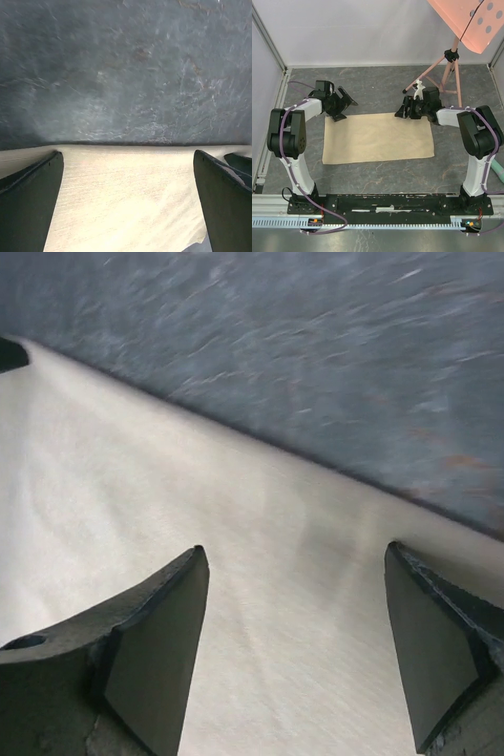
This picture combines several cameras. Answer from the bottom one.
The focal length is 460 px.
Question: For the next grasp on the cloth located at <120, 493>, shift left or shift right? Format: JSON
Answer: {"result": "left"}

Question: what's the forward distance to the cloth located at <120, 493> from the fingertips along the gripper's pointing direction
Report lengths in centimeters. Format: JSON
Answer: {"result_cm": 7.9}

